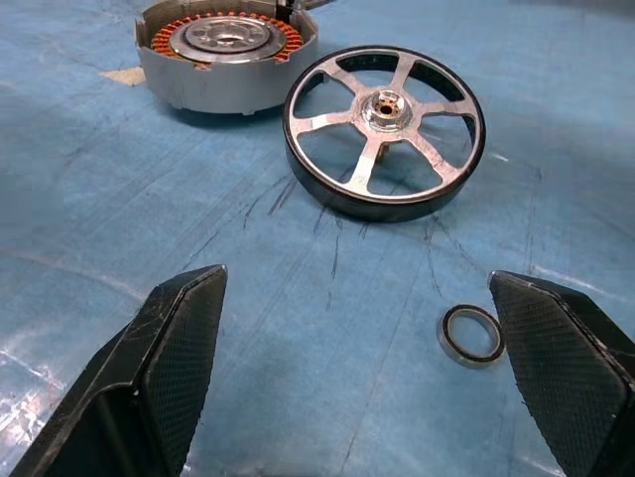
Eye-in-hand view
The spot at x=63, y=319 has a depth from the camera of 5.0in.
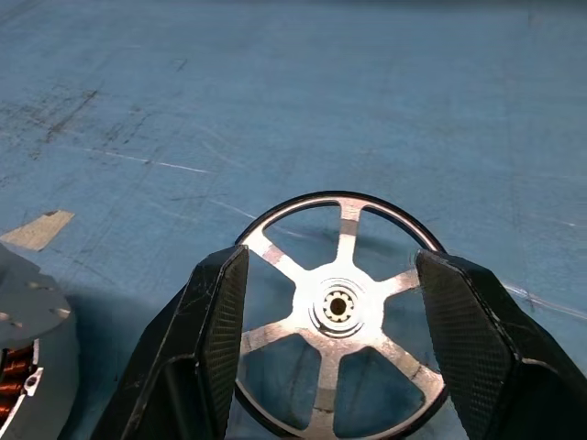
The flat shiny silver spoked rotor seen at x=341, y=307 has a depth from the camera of 4.5in.
